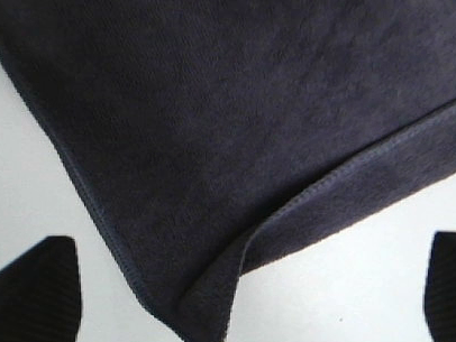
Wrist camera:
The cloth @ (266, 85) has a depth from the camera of 9.3 in.
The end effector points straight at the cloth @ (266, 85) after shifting 0.3 in right and 0.2 in up.
